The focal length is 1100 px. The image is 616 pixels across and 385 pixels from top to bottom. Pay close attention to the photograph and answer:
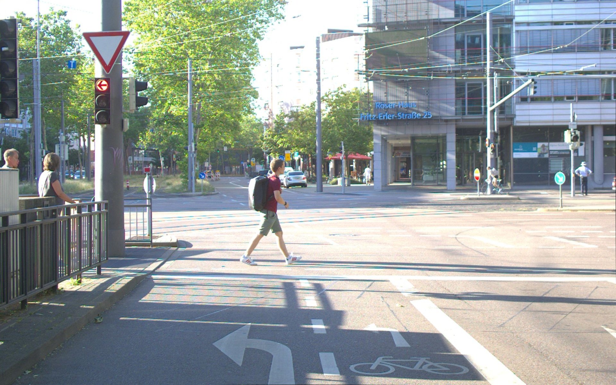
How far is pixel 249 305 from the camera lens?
40.4 ft

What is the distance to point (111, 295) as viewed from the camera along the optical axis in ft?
40.2

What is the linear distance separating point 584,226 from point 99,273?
17572 millimetres

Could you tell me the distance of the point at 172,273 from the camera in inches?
632

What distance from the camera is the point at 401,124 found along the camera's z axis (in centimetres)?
7640

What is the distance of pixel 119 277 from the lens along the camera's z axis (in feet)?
47.9

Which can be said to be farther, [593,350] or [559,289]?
[559,289]

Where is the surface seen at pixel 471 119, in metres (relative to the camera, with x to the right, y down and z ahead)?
(11.25, -4.64, 74.84)

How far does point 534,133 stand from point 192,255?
190 ft

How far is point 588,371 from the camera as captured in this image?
28.0 ft

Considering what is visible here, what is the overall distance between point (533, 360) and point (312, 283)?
6.20 m

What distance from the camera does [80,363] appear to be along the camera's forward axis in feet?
27.8

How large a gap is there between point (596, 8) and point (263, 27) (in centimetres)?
2286

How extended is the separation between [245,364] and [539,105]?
216 feet

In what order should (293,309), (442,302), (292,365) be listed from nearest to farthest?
(292,365) < (293,309) < (442,302)

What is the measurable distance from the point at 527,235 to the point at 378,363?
17.8 m

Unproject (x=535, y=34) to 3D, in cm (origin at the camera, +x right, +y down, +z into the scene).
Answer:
(1508, -1006, 7225)

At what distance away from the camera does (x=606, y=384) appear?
26.2 feet

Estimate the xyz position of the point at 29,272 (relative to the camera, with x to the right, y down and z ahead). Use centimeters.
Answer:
(-270, 81, 1077)

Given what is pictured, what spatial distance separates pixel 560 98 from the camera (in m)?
72.1

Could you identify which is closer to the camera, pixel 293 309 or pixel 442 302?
pixel 293 309

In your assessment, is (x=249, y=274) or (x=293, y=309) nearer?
(x=293, y=309)

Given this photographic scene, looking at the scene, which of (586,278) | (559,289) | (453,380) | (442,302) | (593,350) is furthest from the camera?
(586,278)
